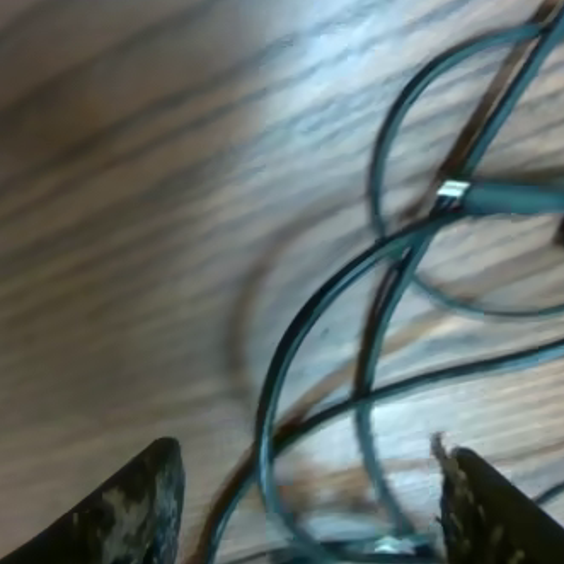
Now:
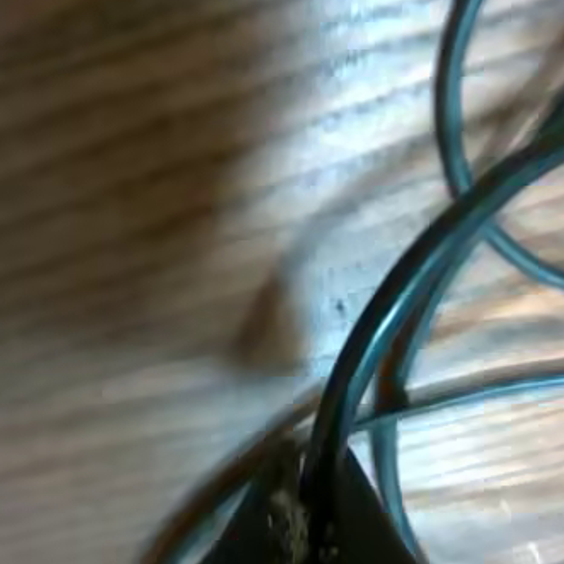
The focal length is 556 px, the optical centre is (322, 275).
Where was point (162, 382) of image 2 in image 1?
[215, 385]
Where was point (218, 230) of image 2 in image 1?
[246, 289]
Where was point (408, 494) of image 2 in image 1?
[385, 463]
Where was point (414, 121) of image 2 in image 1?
[358, 218]
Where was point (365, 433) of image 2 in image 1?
[349, 416]
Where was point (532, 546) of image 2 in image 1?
hidden
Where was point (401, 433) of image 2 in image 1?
[374, 417]
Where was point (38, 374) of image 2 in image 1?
[140, 382]
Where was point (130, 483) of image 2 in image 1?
[195, 455]
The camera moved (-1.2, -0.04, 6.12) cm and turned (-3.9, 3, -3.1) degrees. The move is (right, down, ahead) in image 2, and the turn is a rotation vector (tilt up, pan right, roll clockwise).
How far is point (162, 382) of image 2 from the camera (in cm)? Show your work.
Match in image 1: (215, 385)
Lens distortion: small
With the camera's turn undone = (215, 385) rotated by (3.9, -3, 3.1) degrees = (181, 340)
Shift in y = 340 - 382 = -42 px
Pixels from centre = 340 - 275 = 65 px
Depth = (focal length * move down - pixels from centre * move ahead) / shift = (556 * (-0.04) - 65 * 6.12) / (-42) = (-22.24 - 397.8) / (-42) = -420.04 / (-42) = 10.0 cm
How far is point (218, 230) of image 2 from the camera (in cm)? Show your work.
Match in image 1: (246, 289)
Lens distortion: small
With the camera's turn undone = (246, 289) rotated by (3.9, -3, 3.1) degrees = (216, 246)
Shift in y = 246 - 230 = 16 px
Pixels from centre = 246 - 275 = -29 px
Depth = (focal length * move down - pixels from centre * move ahead) / shift = (556 * (-0.04) - (-29) * 6.12) / 16 = (-22.24 - (-177.48)) / 16 = 155.24 / 16 = 9.7 cm
